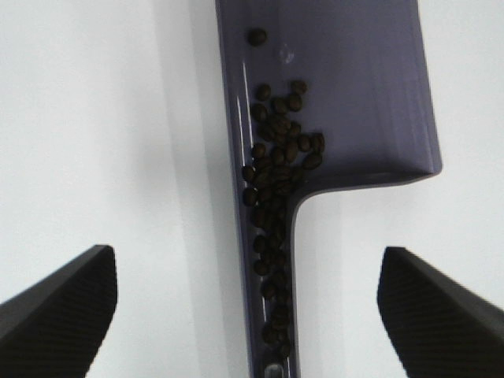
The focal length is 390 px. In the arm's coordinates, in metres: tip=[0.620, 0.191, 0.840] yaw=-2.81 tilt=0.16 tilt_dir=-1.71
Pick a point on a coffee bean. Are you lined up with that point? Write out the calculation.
Coffee bean: at (276, 168)
Going straight down, the gripper lands at: (232, 176)
Gap right in the image ≈ 0.028 m
Gap up in the image ≈ 0.006 m
Image right, in the arm's axes = (cos(yaw), sin(yaw)) = (cos(-2.81), sin(-2.81)) = (-0.946, -0.326)
Image up, in the arm's axes = (-sin(yaw), cos(yaw)) = (0.326, -0.946)
Move = gap right × image right + gap up × image up = 0.028 × (-0.946, -0.326) + 0.006 × (0.326, -0.946) = (-0.025, -0.015) m
Target = tip + move = (0.620, 0.191) + (-0.025, -0.015) = (0.595, 0.176) m
Distance to move = √((-0.025)² + (-0.015)²) = 0.029 m
Lined up (within 0.02 m)? 0.029 ≥ 0.02, so no
